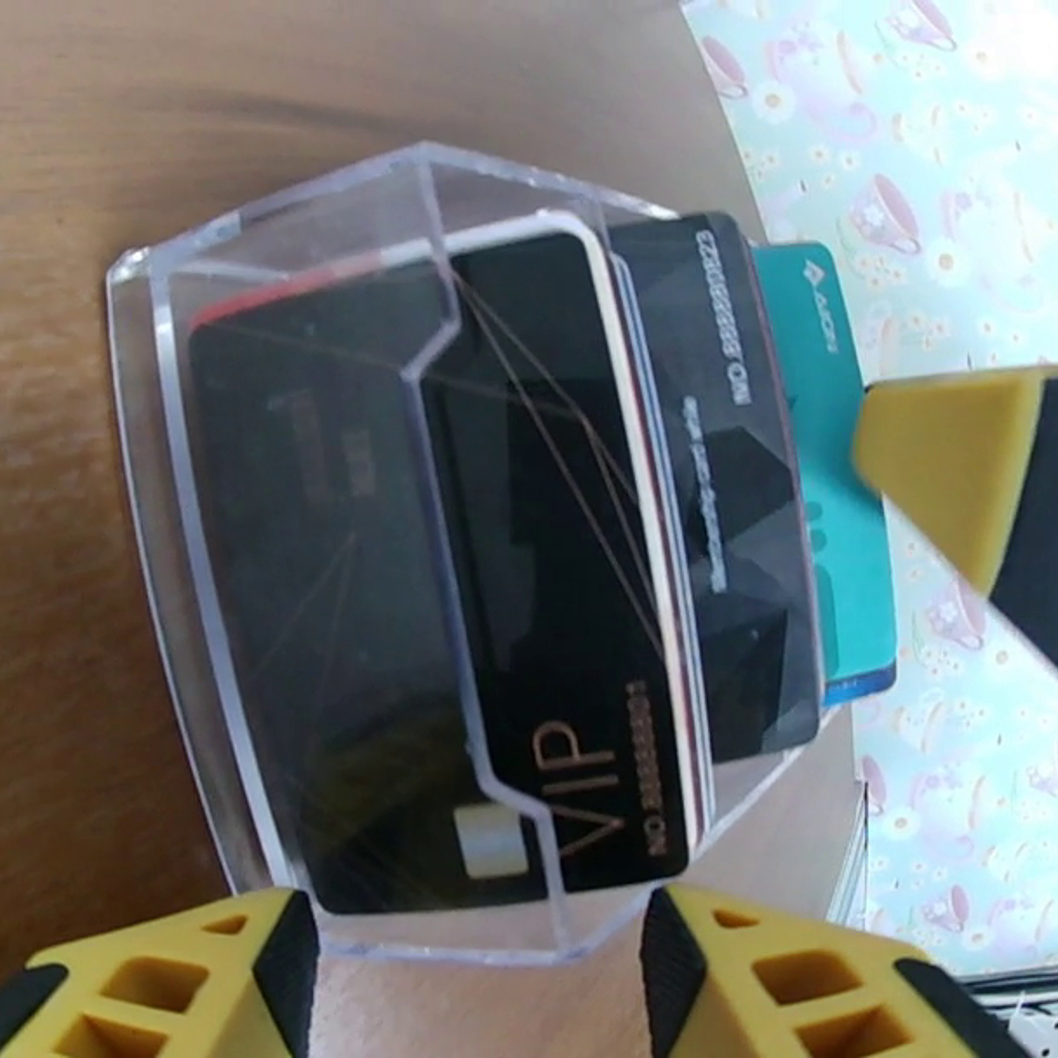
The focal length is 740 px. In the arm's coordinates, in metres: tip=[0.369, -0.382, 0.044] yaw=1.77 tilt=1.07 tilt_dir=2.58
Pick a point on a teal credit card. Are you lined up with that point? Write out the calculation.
Teal credit card: at (810, 321)
Where the gripper would land, going straight down: (504, 907)
Offset right in the image ≈ 0.027 m
Offset up in the image ≈ 0.085 m
Image right, in the arm's axes = (cos(yaw), sin(yaw)) = (cos(1.77), sin(1.77)) = (-0.198, 0.980)
Image up, in the arm's axes = (-sin(yaw), cos(yaw)) = (-0.980, -0.198)
Move = offset right × image right + offset up × image up = 0.027 × (-0.198, 0.980) + 0.085 × (-0.980, -0.198) = (-0.089, 0.010) m
Goal = tip + move = (0.369, -0.382) + (-0.089, 0.010) = (0.280, -0.372) m
Length of the move = √((-0.089)² + 0.010²) = 0.090 m
Lined up (within 0.02 m)? 0.090 ≥ 0.02, so no
